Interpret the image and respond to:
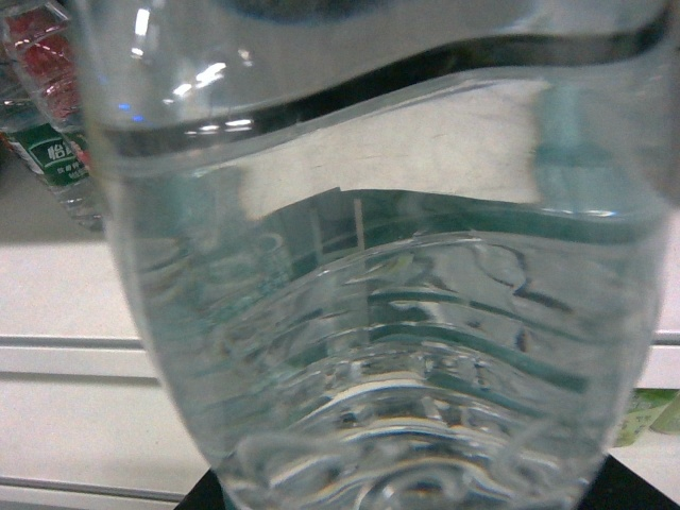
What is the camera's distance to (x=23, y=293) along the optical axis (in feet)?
1.213

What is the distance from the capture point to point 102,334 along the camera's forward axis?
31.8cm

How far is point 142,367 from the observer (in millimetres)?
315

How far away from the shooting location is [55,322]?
0.338m

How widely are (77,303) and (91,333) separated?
44mm

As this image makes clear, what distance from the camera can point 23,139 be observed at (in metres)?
0.338

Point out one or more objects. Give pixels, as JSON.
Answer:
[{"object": "water bottle", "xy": [372, 319]}]

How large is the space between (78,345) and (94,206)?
139mm

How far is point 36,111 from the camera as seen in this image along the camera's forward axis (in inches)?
12.84

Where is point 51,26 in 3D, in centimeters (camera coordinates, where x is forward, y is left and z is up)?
(27.5, 19.1, 15.4)

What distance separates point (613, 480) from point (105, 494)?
592 millimetres

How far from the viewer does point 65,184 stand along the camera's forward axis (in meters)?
0.372

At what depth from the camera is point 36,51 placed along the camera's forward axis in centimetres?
27.8

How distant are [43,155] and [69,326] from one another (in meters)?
0.144

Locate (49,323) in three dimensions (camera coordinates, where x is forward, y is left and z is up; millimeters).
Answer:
(338, 238, -48)
